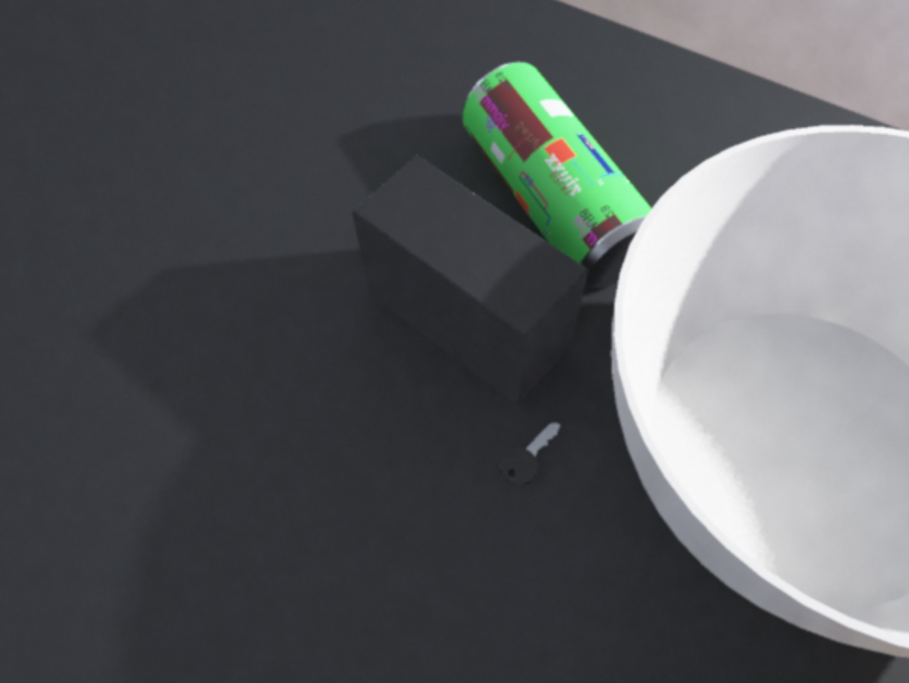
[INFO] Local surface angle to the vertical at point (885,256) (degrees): 20
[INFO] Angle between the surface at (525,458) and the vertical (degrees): 88
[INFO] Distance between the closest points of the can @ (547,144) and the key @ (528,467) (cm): 8
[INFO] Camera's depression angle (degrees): 61
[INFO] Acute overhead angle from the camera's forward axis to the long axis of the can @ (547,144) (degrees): 26
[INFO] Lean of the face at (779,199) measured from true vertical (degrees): 14
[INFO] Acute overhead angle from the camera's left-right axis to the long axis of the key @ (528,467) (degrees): 55
